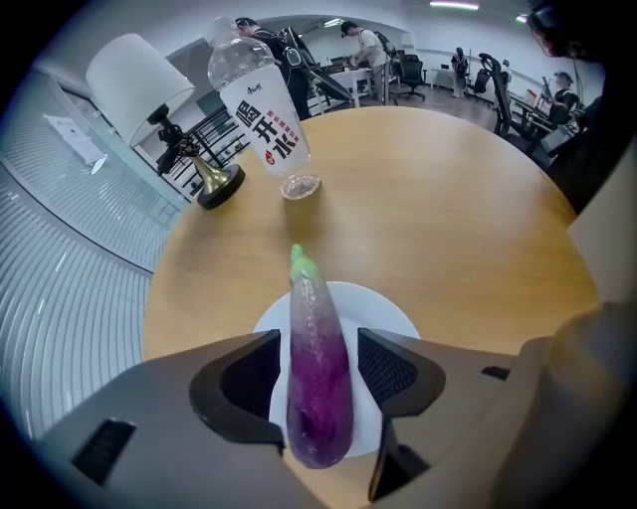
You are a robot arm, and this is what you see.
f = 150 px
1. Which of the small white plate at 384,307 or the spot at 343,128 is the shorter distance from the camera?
the small white plate at 384,307
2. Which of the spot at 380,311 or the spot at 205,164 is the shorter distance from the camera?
the spot at 380,311
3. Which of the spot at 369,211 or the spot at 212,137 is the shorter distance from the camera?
the spot at 369,211
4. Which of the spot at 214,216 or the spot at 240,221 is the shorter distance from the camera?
the spot at 240,221
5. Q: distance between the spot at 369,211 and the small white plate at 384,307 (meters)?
0.111 meters
